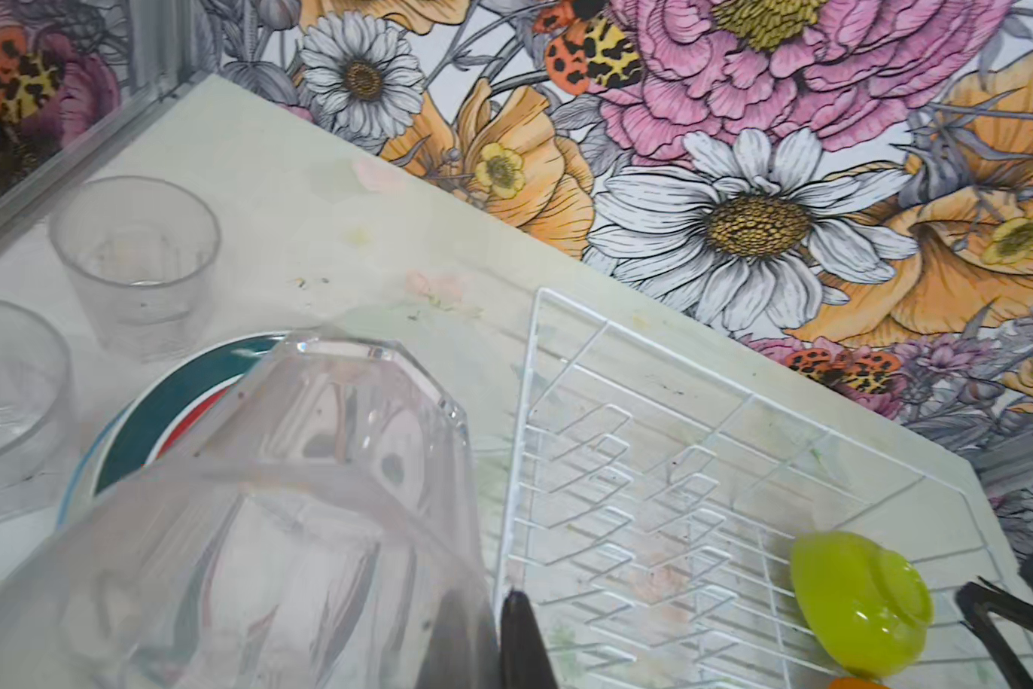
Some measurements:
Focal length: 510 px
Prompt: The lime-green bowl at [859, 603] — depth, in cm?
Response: About 40.0 centimeters.

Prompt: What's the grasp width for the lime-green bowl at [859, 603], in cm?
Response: About 9.8 centimeters.

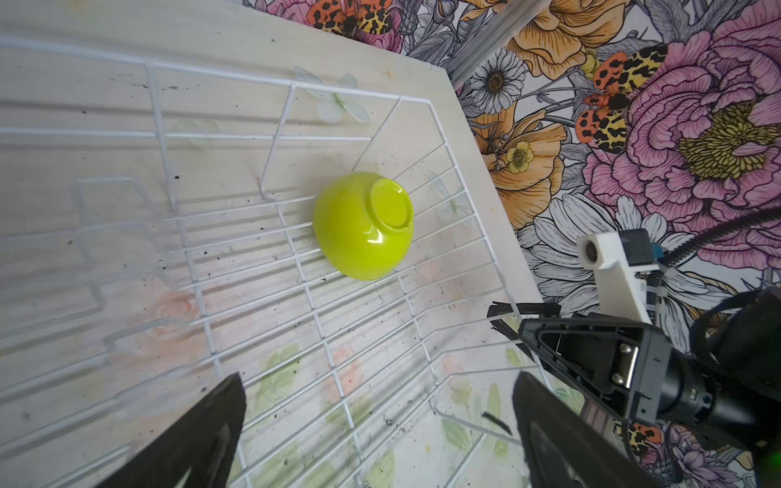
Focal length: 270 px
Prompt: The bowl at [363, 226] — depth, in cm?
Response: About 24.8 centimeters.

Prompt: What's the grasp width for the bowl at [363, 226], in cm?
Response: About 9.9 centimeters.

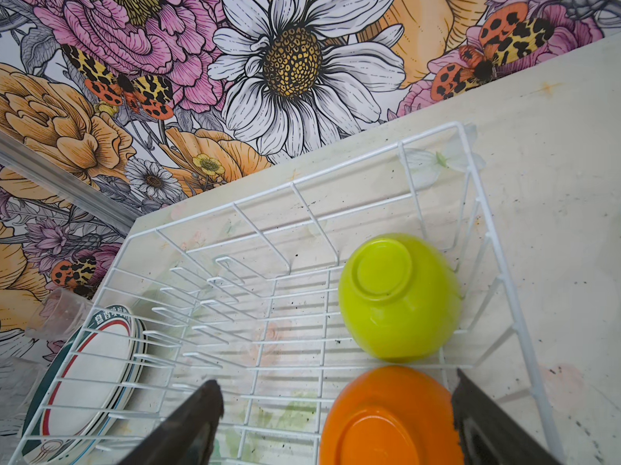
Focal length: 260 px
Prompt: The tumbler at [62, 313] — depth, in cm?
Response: About 44.9 centimeters.

